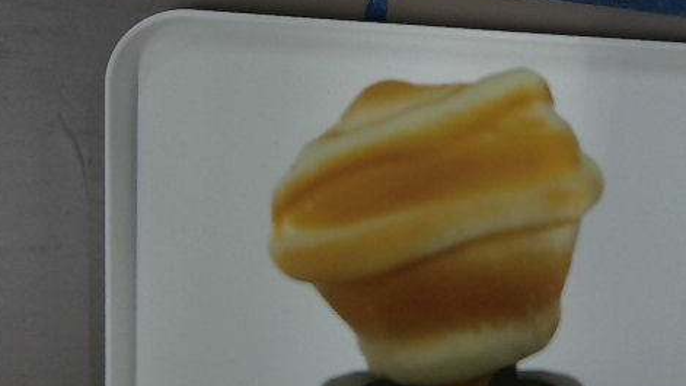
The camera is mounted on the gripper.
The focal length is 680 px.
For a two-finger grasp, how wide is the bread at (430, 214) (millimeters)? Approximately 53 mm
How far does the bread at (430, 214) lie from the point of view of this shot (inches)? Approximately 4.4 in
